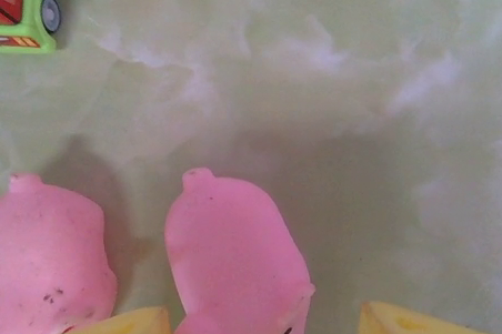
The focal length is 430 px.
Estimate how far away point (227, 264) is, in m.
0.10
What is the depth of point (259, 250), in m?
0.10
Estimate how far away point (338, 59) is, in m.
0.12
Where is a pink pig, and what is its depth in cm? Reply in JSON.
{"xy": [239, 271], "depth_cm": 9.5}
